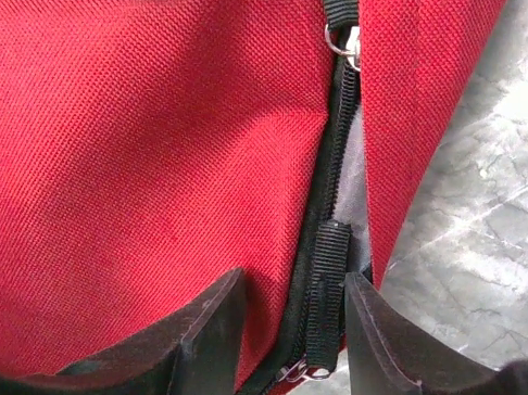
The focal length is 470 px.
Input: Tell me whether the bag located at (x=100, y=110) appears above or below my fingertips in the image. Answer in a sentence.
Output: The bag located at (x=100, y=110) appears above the fingertips in the image.
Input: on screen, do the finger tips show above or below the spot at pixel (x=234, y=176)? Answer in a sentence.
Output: In the photo, the finger tips are below the spot at pixel (x=234, y=176).
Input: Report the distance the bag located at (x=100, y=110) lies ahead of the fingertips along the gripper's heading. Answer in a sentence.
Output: For the fingertips to be even with the bag, the arm must advance 3.2 centimeters.
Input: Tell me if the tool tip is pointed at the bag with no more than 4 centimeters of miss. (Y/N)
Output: N
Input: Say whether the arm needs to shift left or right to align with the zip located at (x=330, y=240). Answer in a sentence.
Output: Relative to my fingers, the zip located at (x=330, y=240) is on my right.
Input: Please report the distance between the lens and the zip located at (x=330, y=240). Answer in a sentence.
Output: By my estimate, the zip located at (x=330, y=240) is 15.1 centimeters from the camera.
